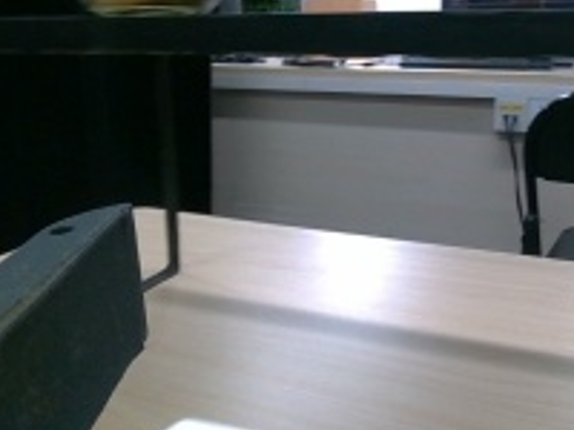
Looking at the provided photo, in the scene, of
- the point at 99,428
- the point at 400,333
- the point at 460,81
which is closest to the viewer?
the point at 99,428

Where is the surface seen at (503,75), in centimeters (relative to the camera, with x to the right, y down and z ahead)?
(55.2, -35.5, 152.8)

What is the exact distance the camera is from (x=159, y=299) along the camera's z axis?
51.5cm

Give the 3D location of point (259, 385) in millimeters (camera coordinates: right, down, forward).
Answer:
(-15, 102, 383)

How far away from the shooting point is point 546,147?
3.118 feet

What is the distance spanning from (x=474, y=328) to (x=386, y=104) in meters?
1.309

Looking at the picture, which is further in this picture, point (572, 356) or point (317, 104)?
point (317, 104)

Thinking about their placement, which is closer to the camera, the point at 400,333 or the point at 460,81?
the point at 400,333

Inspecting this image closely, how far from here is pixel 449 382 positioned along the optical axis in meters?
0.376

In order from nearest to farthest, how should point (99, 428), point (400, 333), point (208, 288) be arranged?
point (99, 428) → point (400, 333) → point (208, 288)

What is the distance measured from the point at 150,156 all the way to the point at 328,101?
0.505m

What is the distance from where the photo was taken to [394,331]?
1.454 feet

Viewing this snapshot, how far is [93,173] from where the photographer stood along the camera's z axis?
1695 millimetres

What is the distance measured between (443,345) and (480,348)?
0.99 inches

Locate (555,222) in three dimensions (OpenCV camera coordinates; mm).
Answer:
(689, 19, 1537)

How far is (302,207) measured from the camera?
189.5 centimetres

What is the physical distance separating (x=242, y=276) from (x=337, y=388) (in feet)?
0.636

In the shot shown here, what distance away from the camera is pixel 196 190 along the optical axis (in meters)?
1.688

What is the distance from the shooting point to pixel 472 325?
44.3cm

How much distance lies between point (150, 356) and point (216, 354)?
0.139 feet

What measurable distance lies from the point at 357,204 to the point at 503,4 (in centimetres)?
75.5

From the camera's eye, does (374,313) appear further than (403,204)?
No

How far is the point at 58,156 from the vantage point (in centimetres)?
171.6
